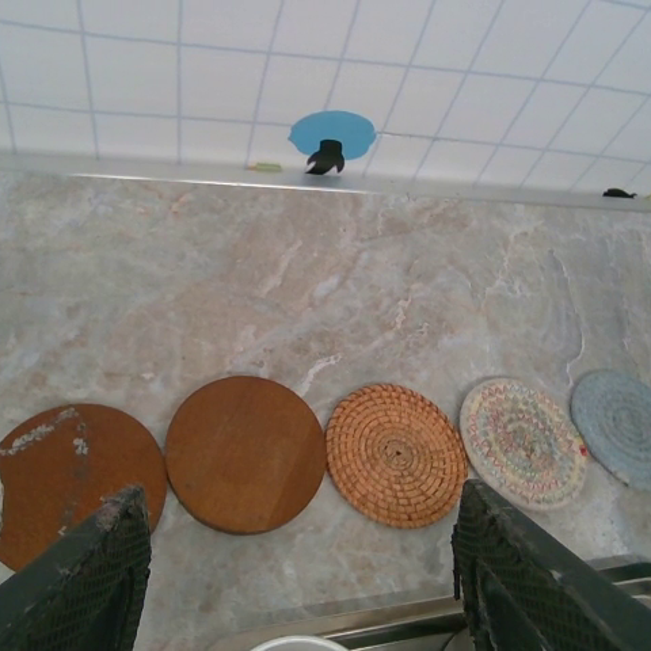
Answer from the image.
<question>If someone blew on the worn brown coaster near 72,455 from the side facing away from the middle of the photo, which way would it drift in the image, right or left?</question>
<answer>Right.</answer>
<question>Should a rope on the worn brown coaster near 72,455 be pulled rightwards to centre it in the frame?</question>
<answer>Yes.</answer>
